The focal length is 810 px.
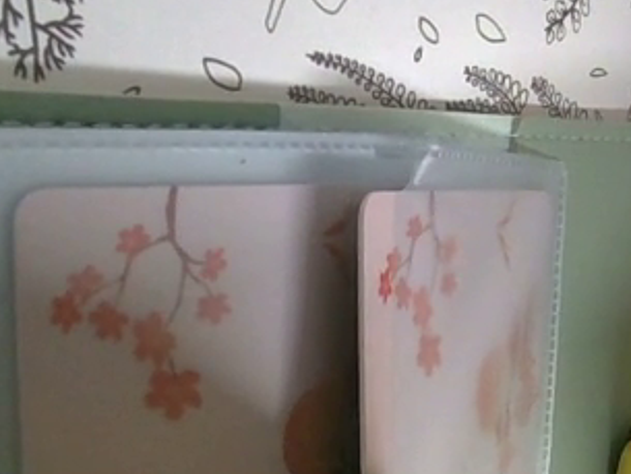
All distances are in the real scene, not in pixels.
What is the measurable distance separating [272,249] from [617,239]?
0.080m

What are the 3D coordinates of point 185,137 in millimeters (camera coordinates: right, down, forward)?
(-14, -10, 86)

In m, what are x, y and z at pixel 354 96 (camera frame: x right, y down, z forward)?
(0.005, -0.019, 0.109)

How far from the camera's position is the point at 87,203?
7.9 cm

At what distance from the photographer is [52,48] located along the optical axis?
0.085 m

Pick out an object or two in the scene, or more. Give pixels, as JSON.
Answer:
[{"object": "clear sleeve", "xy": [481, 181]}]

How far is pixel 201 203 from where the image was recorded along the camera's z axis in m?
0.086

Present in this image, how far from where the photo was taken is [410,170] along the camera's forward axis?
0.103m

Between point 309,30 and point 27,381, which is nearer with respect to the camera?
point 27,381

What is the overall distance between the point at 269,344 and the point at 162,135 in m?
0.026

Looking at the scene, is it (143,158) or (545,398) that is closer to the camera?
(143,158)

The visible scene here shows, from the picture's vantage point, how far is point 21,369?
3.02 inches

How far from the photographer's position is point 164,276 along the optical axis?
84mm

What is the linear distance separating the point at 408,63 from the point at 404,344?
0.134 feet

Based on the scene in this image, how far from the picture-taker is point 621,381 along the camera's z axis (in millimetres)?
146

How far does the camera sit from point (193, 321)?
0.086m

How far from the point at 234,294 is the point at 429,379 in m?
0.030

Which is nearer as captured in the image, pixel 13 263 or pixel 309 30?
pixel 13 263
